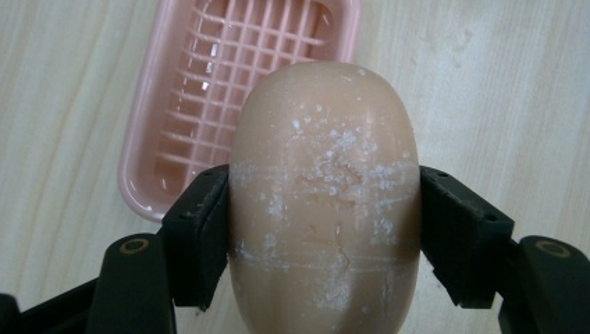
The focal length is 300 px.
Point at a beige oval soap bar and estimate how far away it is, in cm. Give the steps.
Location: (324, 171)
Endpoints: (231, 198), (419, 198)
Span in pixels = 419 - 231 = 188 px
True span ~ 5.0 cm
Distance from the camera = focal length * true span / span in pixels = 300 * 5.0 / 188 = 8.0 cm
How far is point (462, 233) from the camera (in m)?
0.070
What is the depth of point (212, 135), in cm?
14.3
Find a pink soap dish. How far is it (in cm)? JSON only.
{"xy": [224, 41], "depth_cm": 14.5}
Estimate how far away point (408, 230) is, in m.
0.079
